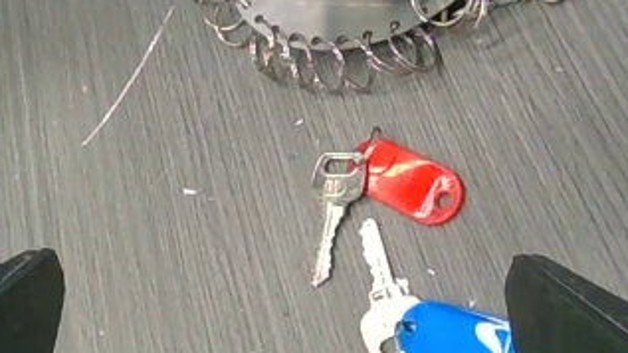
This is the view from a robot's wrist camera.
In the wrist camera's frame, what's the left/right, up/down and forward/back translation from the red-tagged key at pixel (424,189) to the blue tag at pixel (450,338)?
Right 0.2 in, down 1.9 in, back 0.9 in
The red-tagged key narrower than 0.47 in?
No
